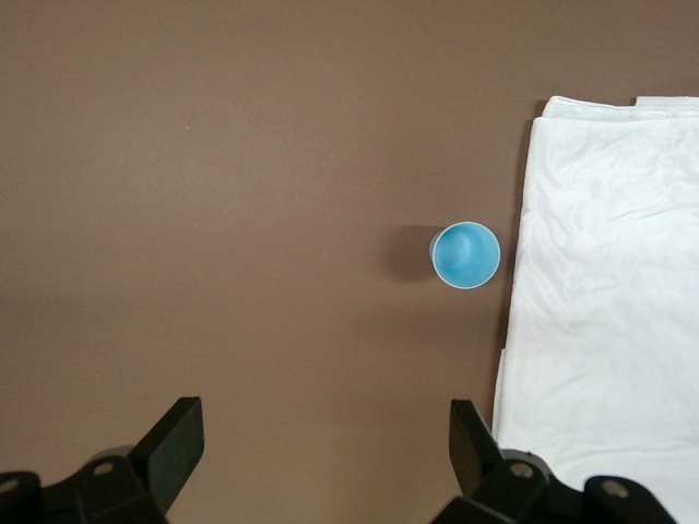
To line the gripper up with the blue cup, it needs to move 155 millimeters to the right.
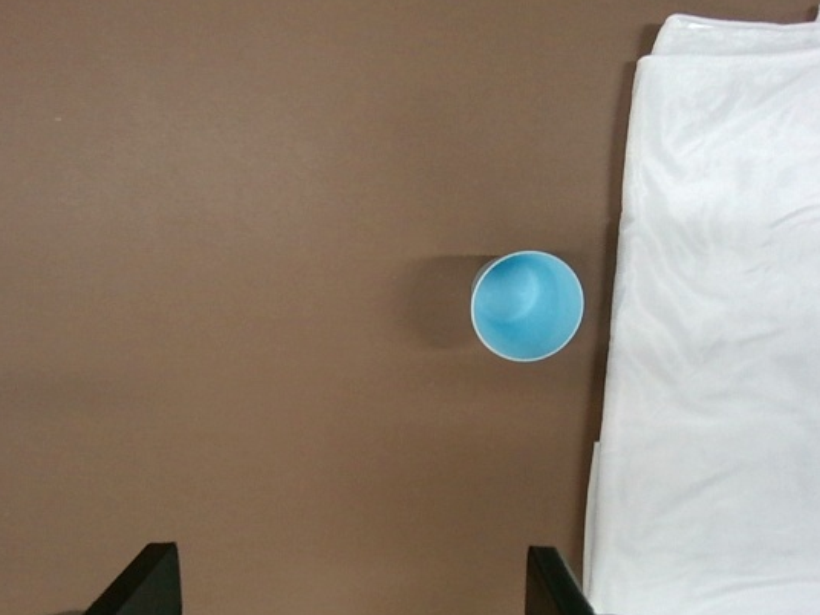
To line the gripper up with the blue cup, it needs to move 120 millimeters to the right.
